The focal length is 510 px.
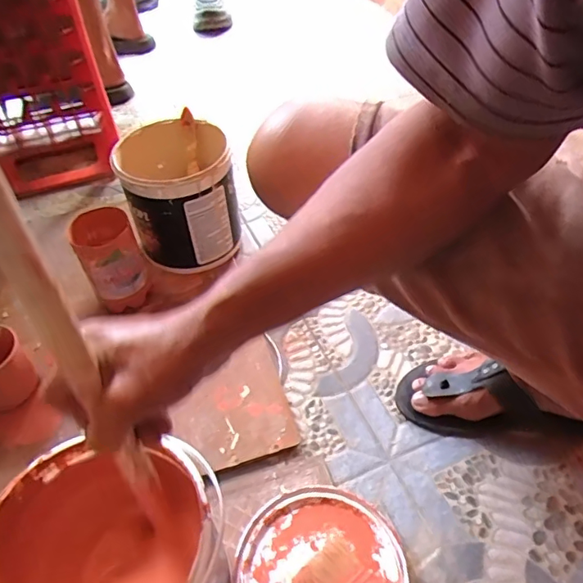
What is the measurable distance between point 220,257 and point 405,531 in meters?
0.50

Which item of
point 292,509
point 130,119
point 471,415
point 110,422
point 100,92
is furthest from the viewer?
point 130,119

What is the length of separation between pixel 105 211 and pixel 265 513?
476mm

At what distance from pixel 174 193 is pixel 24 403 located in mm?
350

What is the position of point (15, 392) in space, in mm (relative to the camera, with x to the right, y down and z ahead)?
(-371, 136, 678)

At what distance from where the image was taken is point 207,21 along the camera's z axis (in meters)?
1.64

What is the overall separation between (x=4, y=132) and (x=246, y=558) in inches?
40.56

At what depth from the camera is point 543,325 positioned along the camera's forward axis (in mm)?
419

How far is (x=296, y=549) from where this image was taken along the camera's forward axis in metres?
0.55

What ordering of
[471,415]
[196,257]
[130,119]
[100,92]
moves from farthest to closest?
[130,119] → [100,92] → [196,257] → [471,415]

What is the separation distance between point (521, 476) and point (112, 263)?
0.60 m

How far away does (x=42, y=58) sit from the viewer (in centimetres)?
104.7

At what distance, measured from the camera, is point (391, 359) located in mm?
726

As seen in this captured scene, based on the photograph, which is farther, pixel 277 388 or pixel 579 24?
pixel 277 388

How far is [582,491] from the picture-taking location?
1.936ft

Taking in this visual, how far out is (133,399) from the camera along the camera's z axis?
1.093 feet

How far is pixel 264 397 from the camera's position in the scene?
2.240ft

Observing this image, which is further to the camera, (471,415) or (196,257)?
(196,257)

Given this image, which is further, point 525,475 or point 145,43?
point 145,43

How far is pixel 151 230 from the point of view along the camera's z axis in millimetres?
788

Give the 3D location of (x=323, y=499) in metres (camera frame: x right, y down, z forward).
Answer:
(0.037, 0.239, 0.579)

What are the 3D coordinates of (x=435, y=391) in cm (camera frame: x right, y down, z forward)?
(18.3, 12.8, 64.4)

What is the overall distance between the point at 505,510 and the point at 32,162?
1082mm
